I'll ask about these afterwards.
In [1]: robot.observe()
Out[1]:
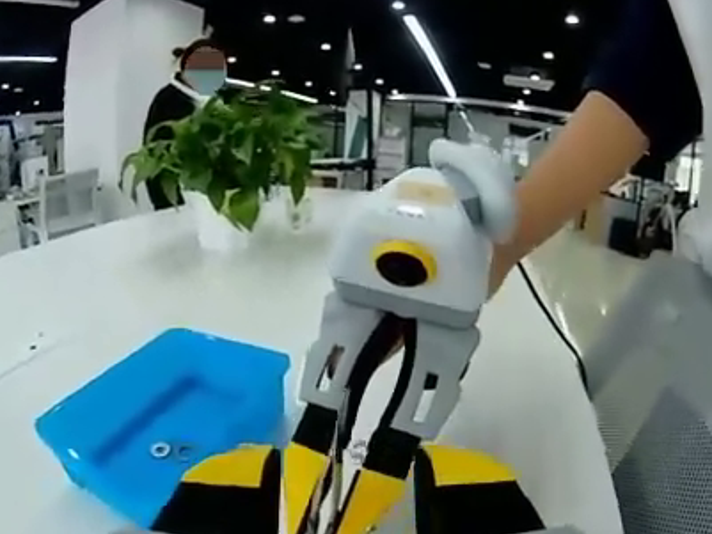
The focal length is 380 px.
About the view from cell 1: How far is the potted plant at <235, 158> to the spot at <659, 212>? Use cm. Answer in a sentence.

The spot at <659, 212> lies at a distance from the potted plant at <235, 158> of about 561.2 centimeters.

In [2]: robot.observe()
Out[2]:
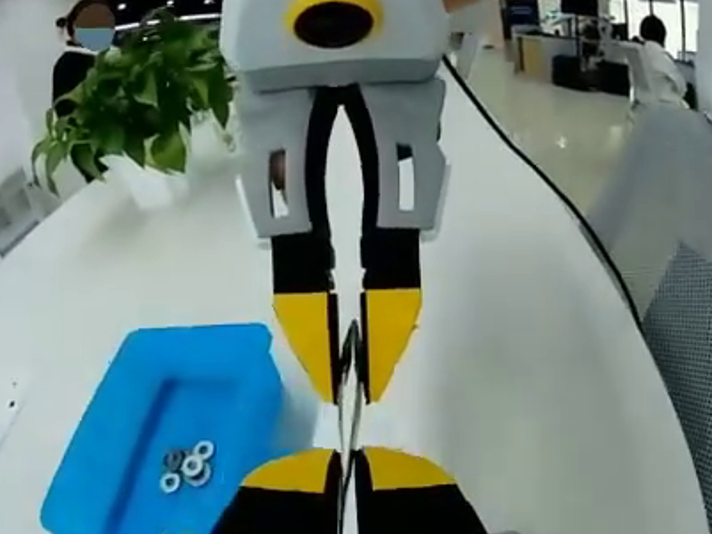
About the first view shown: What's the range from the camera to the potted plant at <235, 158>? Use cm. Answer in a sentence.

The distance from the camera to the potted plant at <235, 158> comes out to 60.9 centimeters.

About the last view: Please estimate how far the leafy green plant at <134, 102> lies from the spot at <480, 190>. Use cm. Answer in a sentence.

The Euclidean distance from the leafy green plant at <134, 102> to the spot at <480, 190> measures 50.5 centimeters.

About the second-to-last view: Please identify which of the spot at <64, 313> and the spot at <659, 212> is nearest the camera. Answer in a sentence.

Checking the spot at <64, 313> against the spot at <659, 212>, the one with less depth is the spot at <64, 313>.

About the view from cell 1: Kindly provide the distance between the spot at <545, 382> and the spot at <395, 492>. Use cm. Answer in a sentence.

Taking depth into account, the spot at <545, 382> and the spot at <395, 492> are 26.7 centimeters apart.

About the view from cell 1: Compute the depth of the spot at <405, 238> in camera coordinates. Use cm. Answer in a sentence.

The camera is separated from the spot at <405, 238> by 14.9 centimeters.

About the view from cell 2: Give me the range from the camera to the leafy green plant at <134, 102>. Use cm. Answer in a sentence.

From where the picture was taken, the leafy green plant at <134, 102> is about 44.8 centimeters away.

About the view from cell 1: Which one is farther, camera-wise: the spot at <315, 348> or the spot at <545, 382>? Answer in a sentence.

Looking at the spot at <315, 348> and the spot at <545, 382>, the one further back is the spot at <545, 382>.

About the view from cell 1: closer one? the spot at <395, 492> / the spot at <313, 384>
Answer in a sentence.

Between the spot at <313, 384> and the spot at <395, 492>, the nearer to the camera turns out to be the spot at <395, 492>.

